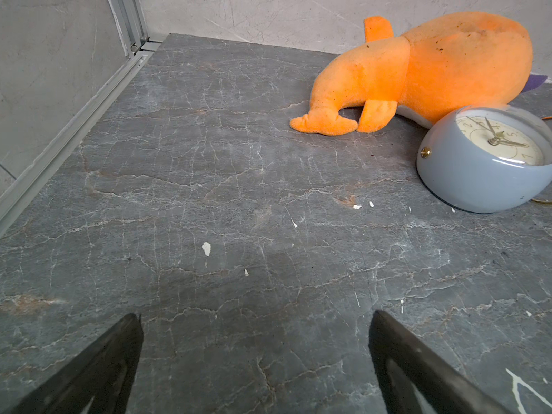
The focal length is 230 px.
Input: How far does the surface at (x=156, y=74) lie from the point of view of this shot in cm? Round it. Format: JSON
Output: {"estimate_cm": 29}
Input: Work out which of the surface at (x=254, y=362) and the plush toy at (x=426, y=68) is closer to the camera. Format: JSON
Output: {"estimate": "surface at (x=254, y=362)"}
Input: camera to the clock at (x=487, y=161) distance pls
[cm] Round it. Format: JSON
Output: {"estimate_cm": 19}
Input: Tell which is farther away: the desk at (x=211, y=179) or the surface at (x=157, y=77). Format: JSON
Output: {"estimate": "surface at (x=157, y=77)"}
Input: Tell me the distance from the viewpoint to the surface at (x=431, y=372). [cm] Round it. Format: JSON
Output: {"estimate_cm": 7}
